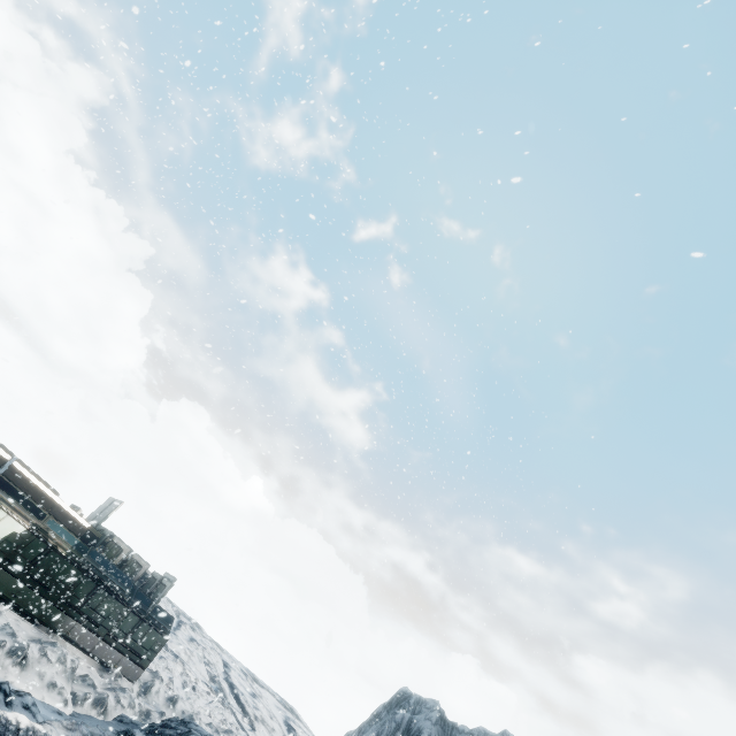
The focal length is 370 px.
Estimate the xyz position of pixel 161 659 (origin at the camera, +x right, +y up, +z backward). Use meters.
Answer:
(-16.86, -23.82, -30.06)

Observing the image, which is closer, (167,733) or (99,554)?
(167,733)

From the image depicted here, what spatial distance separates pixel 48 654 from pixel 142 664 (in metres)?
7.40

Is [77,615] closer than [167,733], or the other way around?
[167,733]

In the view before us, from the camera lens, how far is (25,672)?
15.6m

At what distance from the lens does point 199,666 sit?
37.1 meters

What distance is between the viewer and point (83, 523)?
78.2 feet

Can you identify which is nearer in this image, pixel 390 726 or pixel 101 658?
pixel 101 658

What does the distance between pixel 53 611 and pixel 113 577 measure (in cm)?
281

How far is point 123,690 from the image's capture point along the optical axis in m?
19.8

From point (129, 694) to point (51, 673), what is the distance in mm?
5060

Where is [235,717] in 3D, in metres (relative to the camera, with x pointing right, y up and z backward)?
(-12.15, -31.92, -33.66)

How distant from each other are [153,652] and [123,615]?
3282 mm

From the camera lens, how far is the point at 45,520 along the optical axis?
2088 centimetres

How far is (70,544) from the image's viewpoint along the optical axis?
70.4 feet

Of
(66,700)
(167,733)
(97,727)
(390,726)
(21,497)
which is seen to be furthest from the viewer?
(390,726)

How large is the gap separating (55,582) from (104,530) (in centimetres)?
483

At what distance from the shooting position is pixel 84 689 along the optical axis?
700 inches

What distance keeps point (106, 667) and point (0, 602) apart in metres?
7.03

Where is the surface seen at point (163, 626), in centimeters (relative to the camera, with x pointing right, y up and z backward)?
(-1339, -1694, -2414)

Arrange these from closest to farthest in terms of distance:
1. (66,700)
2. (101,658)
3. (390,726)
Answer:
(66,700) → (101,658) → (390,726)

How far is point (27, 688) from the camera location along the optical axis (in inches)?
600

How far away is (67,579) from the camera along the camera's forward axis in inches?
810
